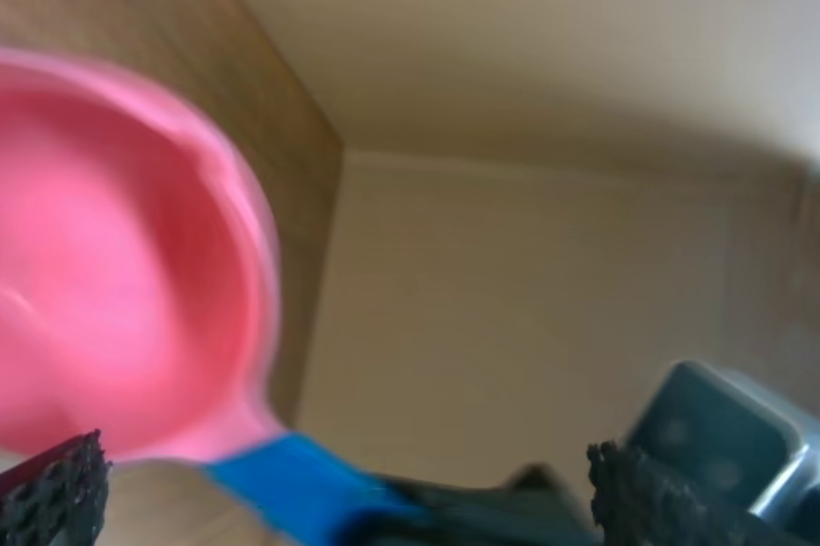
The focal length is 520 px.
Input: Compute the x-y correction (gripper frame, no approach) needed to point the gripper at the blue handle at (x=313, y=495). Report lengths in centimetres. No need to be exact. Reply in plain English.
Output: To aim the arm at the blue handle at (x=313, y=495), jog it 1 cm to the left and 1 cm down.
